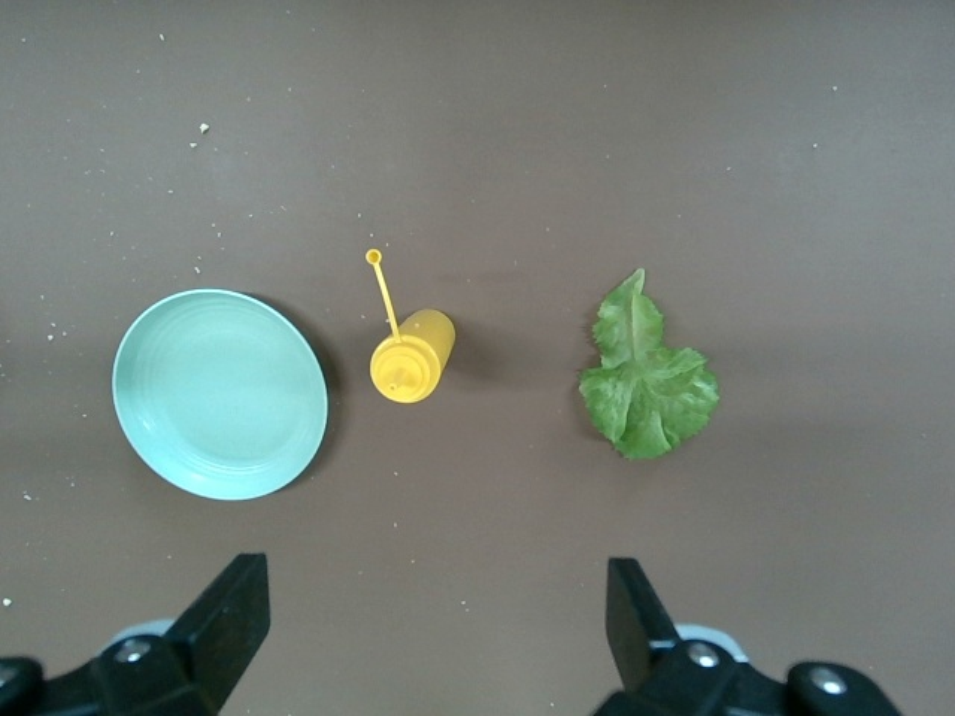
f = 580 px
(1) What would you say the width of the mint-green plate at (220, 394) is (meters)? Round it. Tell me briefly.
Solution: Width-wise, the mint-green plate at (220, 394) comes in at 0.20 meters.
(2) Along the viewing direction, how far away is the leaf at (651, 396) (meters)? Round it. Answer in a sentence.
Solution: Measured from the camera, the leaf at (651, 396) is 0.52 meters away.
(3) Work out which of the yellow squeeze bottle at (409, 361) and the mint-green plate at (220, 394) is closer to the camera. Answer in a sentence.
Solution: Between the mint-green plate at (220, 394) and the yellow squeeze bottle at (409, 361), the nearer to the camera turns out to be the yellow squeeze bottle.
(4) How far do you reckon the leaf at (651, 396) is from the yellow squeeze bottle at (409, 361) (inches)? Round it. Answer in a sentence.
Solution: The estimated distance from the yellow squeeze bottle at (409, 361) to the leaf at (651, 396) is 10 inches.
